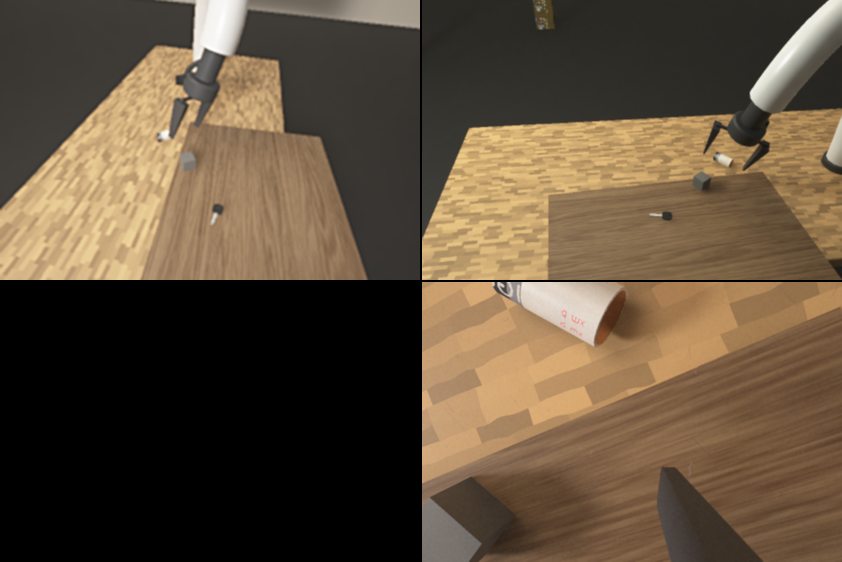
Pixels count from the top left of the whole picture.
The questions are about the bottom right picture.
Determine if the end effector, advanced 80 millimetres along its pointing direction, would still be short of the battery.
(a) Yes (b) No
b
Is the battery sitting left or right of the fingertips?
(a) right (b) left
a
Are my fingertips within 90 millimetres of the block?
(a) Yes (b) No
a
